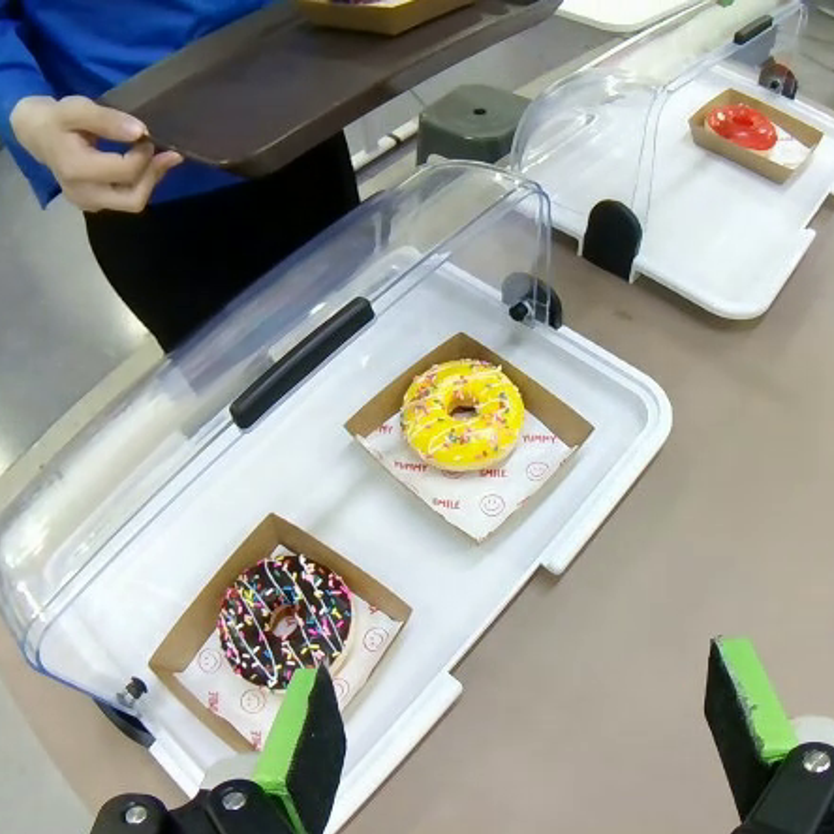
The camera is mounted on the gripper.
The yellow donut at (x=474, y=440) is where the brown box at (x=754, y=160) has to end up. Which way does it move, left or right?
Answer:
left
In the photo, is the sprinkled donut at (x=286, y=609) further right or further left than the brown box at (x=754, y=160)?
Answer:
left
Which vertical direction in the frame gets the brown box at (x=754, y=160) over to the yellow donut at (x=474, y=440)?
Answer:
down
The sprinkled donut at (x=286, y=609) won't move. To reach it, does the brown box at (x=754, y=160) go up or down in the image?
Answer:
down
